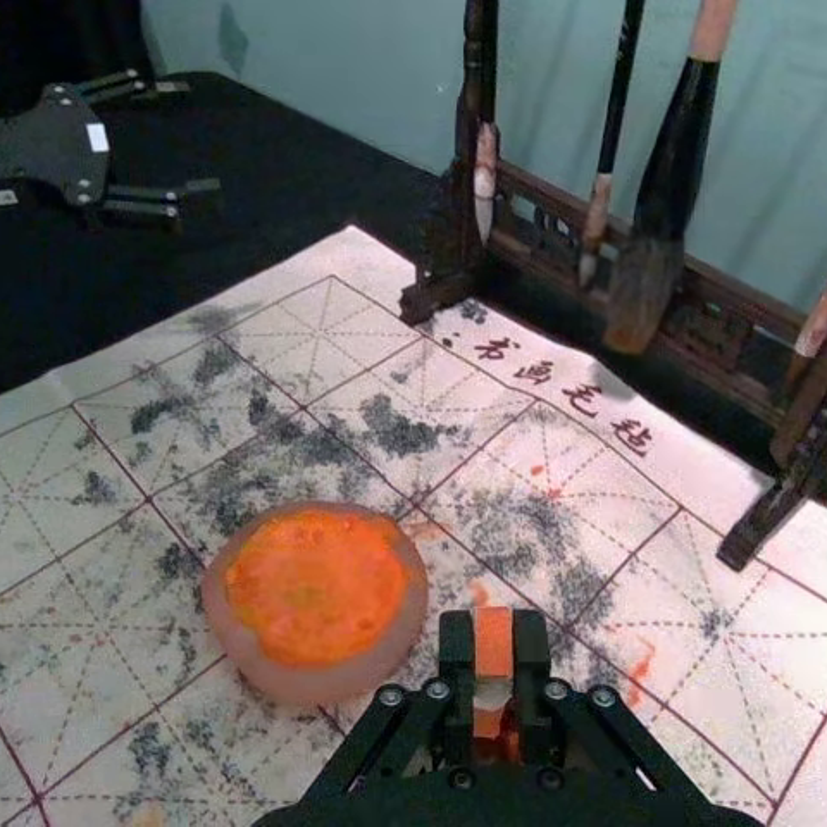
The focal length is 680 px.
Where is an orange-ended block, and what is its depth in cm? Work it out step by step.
Location: (495, 619)
Edges: (492, 607), (494, 677)
Apparent size = √((494 - 492)² + (677 - 607)²) = 70 px
Physical size ≈ 1.6 cm
Distance from the camera = focal length × physical size / apparent size = 680 × 1.6 / 70 = 15.5 cm
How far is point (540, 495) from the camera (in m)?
0.350
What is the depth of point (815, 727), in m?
0.273
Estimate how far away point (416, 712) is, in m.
0.139
